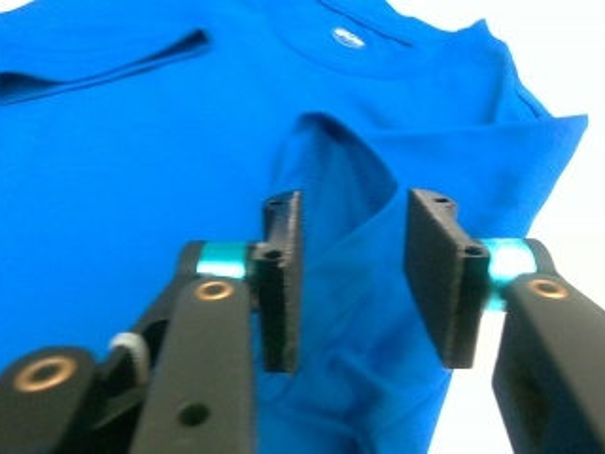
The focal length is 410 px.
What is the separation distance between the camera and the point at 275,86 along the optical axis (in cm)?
20.4

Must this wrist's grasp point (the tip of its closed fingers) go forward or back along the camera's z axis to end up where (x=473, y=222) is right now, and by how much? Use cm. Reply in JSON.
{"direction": "forward", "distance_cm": 3.9}

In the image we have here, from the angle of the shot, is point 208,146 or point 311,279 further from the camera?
point 208,146

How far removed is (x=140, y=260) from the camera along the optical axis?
161 millimetres

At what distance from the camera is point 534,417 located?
0.061m

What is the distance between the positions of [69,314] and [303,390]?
0.094 metres

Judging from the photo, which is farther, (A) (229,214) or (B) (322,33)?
(B) (322,33)

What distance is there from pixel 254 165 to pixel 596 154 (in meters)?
0.150

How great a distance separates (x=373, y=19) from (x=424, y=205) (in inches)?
6.58

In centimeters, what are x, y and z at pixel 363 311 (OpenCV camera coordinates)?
(1.9, 2.5, 12.4)

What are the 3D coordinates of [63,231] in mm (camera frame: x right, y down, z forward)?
(-97, 2, 169)

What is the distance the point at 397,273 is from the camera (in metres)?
0.137

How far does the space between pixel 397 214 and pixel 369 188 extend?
0.020 metres

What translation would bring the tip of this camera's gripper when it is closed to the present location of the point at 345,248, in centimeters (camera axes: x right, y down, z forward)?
(0.3, 0.1, 2.7)

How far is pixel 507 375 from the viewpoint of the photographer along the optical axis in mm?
69

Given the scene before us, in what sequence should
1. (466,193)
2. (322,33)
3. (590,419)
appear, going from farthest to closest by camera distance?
1. (322,33)
2. (466,193)
3. (590,419)

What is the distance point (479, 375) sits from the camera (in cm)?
12.1

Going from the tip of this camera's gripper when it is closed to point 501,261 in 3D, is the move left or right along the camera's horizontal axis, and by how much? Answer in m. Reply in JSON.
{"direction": "right", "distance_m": 0.027}

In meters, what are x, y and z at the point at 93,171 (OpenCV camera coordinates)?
(-0.092, -0.025, 0.183)

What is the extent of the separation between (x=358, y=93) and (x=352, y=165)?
0.153 ft

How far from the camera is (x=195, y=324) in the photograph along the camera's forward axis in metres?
0.063

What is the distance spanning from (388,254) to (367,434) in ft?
0.186

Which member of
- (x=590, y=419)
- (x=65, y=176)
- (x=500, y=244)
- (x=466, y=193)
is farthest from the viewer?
(x=65, y=176)

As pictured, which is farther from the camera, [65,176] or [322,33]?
[322,33]

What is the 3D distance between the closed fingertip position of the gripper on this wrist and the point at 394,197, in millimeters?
52

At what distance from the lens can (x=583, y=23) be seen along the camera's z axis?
0.721 ft

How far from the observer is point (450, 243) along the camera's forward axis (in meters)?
0.083
